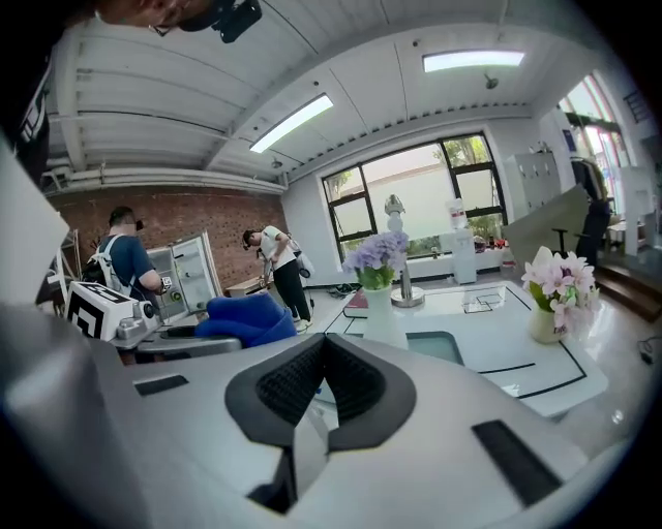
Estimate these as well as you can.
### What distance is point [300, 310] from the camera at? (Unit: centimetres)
211.6 centimetres

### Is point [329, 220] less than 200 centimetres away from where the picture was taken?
No

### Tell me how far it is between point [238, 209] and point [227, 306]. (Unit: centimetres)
325.5 centimetres

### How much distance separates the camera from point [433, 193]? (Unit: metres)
2.512 metres

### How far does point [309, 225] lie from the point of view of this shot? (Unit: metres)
3.575 metres

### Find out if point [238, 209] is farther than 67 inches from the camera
Yes

